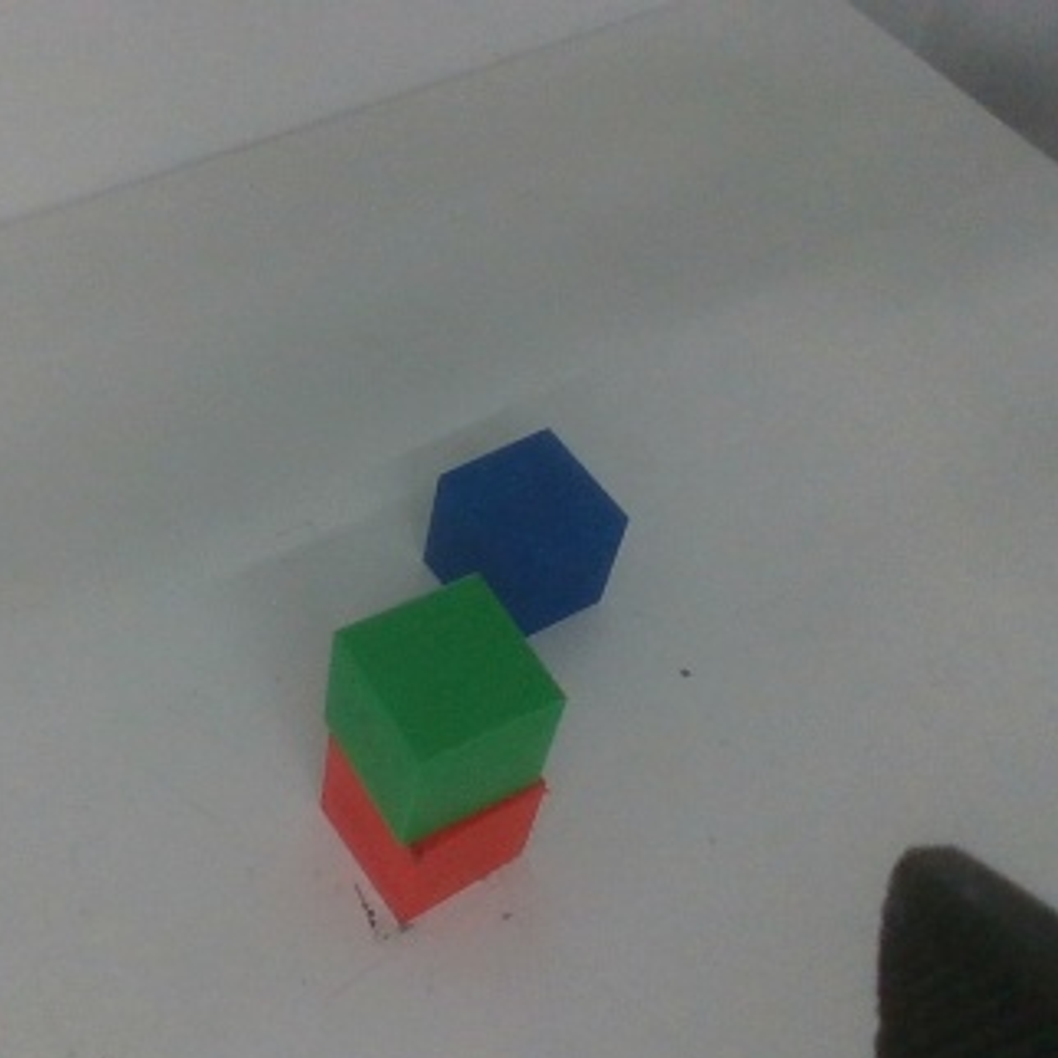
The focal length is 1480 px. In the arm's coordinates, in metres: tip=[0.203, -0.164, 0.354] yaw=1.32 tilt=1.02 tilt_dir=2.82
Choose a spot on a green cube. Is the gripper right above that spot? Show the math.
Green cube: pixel (445, 688)
Spot straight below the gripper: below the picture
Offset right in the picture ~ 0.037 m
Offset up in the picture ~ 0.178 m
Picture right, in the arm's axes = (cos(yaw), sin(yaw)) = (cos(1.32), sin(1.32)) = (0.248, 0.969)
Picture up, in the arm's axes = (-sin(yaw), cos(yaw)) = (-0.969, 0.248)
Move = offset right * picture right + offset up * picture up = 0.037 * (0.248, 0.969) + 0.178 * (-0.969, 0.248) = (-0.163, 0.080) m
Target = tip + move = (0.203, -0.164) + (-0.163, 0.080) = (0.040, -0.084) m
Length of the move = sqrt((-0.163)**2 + 0.080**2) = 0.182 m
Lined up (within 0.02 m)? 0.182 >= 0.02, so no
